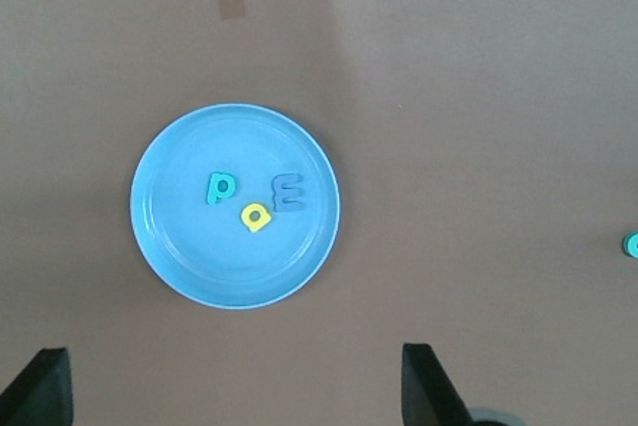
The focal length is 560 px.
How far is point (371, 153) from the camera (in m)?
0.546
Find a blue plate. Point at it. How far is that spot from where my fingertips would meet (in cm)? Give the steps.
Where the fingertips would meet: at (239, 356), depth ≈ 16.4 cm
Blue plate: at (236, 200), depth ≈ 54.6 cm
Forward = object depth − fingertip depth = 54.6 − 16.4 = 38.2 cm
Right of the fingertips ≈ -2.7 cm
Down from the fingertips ≈ -0.9 cm
Total distance = √(forward² + right² + down²) = √(38.2² + (-2.7)² + (-0.9)²) = 38.3 cm
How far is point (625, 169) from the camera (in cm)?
54.3
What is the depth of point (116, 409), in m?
0.575
